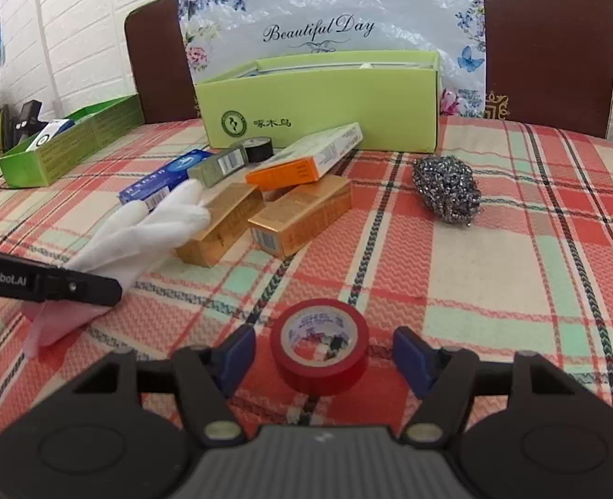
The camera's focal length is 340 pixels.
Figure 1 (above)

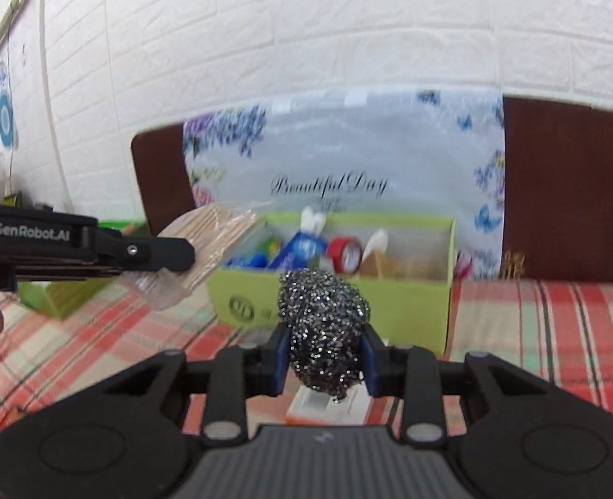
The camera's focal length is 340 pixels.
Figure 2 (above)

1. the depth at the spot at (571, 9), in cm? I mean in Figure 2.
24.9 centimetres.
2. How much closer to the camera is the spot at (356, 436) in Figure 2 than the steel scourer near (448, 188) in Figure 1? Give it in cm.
16.5 centimetres.
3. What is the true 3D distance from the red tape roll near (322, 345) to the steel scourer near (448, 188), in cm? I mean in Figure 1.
13.8 centimetres.
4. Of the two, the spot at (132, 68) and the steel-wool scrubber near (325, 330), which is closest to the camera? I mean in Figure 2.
The steel-wool scrubber near (325, 330).
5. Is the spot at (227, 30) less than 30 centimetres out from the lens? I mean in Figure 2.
No.
